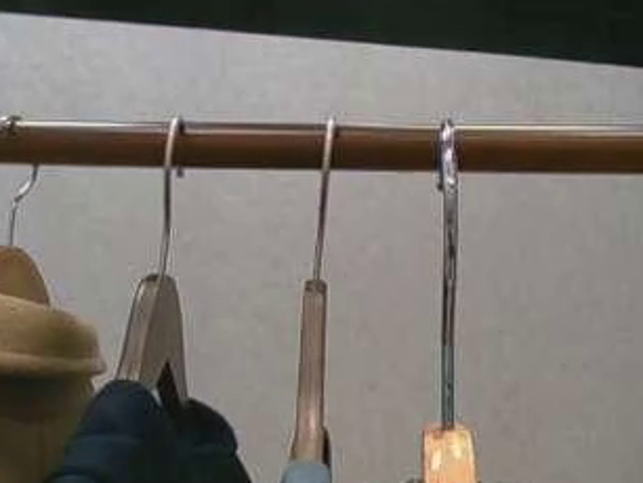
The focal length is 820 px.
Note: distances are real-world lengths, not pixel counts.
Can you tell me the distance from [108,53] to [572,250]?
1286mm

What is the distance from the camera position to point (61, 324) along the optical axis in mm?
423

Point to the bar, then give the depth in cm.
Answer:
(583, 148), 39.6 cm

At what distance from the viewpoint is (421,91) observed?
2197 millimetres

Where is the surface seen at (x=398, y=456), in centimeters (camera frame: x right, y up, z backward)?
(19.2, -53.8, -200.8)

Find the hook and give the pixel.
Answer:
[450, 282]

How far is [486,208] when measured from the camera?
2128mm

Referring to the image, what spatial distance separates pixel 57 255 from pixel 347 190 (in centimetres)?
71.3

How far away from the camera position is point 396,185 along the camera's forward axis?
2.07 meters

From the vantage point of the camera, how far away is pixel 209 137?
1.465 ft

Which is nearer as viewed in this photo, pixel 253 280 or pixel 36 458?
pixel 36 458

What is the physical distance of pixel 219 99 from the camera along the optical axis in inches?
84.32

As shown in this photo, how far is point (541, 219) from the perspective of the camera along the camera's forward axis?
212.9cm

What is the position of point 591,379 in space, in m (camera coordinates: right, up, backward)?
(0.699, -0.355, -2.052)

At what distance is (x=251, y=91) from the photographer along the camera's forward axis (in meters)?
2.15

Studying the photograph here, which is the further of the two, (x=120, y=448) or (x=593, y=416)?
(x=593, y=416)

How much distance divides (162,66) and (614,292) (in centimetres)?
129.3

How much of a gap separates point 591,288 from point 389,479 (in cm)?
72.1

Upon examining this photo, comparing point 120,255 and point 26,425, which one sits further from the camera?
point 120,255
